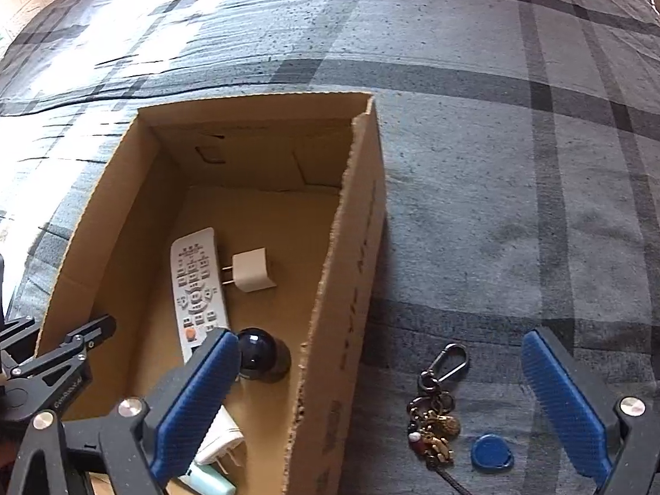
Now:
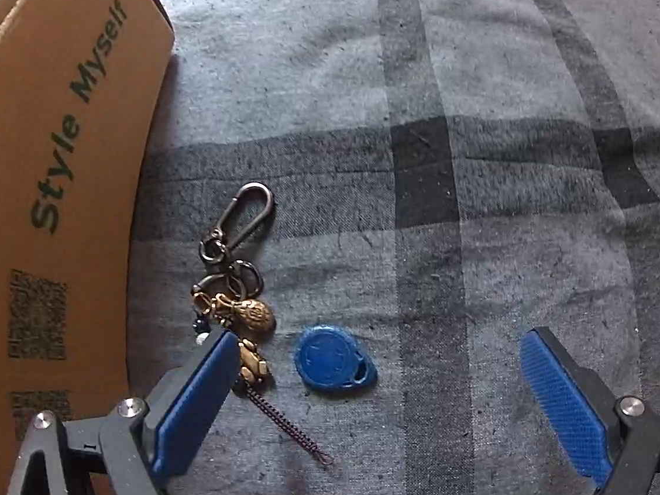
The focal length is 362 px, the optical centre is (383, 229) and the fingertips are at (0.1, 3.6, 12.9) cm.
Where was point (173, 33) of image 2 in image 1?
[386, 193]
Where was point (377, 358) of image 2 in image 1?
[515, 453]
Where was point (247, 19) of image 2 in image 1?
[443, 195]
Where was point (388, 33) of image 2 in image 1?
[544, 238]
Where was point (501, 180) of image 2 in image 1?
[596, 362]
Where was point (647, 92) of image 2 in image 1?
out of view
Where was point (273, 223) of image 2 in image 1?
[468, 371]
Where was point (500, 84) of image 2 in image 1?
[606, 293]
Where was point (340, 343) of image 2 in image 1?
[499, 444]
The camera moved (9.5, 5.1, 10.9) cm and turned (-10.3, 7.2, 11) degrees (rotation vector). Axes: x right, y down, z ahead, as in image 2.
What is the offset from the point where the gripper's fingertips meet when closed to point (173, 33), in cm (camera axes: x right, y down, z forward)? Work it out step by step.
Match in image 1: (386, 193)
Lens distortion: too large to triangulate
Estimated depth ≈ 18.7 cm
Right of the camera ≈ -14.1 cm
Down from the camera ≈ -13.2 cm
From the fingertips = (right, down, depth) - fingertips = (-14.1, -13.2, 18.7) - (0.1, 3.6, 12.9) = (-14.2, -16.8, 5.8) cm
Is that point where the fingertips would close? no
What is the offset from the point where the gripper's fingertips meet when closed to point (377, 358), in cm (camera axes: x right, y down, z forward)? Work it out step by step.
Match in image 1: (515, 453)
Lens distortion: too large to triangulate
Estimated depth ≈ 13.9 cm
Right of the camera ≈ -0.2 cm
Down from the camera ≈ 5.2 cm
From the fingertips = (right, down, depth) - fingertips = (-0.2, 5.2, 13.9) - (0.1, 3.6, 12.9) = (-0.3, 1.6, 1.0) cm
Is that point where the fingertips would close? maybe
